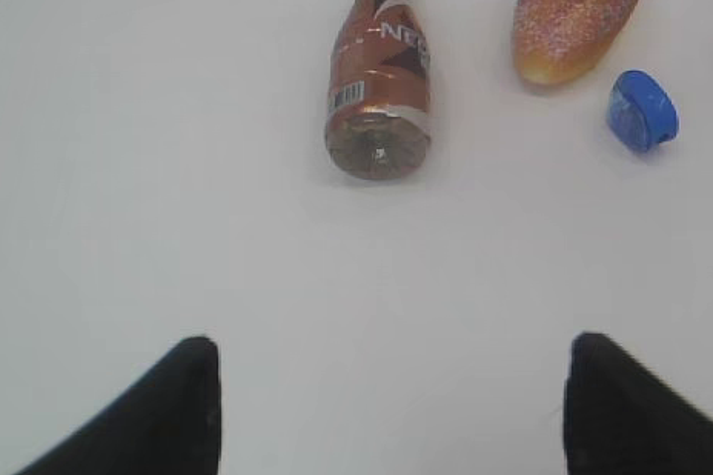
Not the length, the width: how wide is the blue sharpener? 3.6cm
Quick one: depth of the bottle @ (378, 139)? 39.5cm
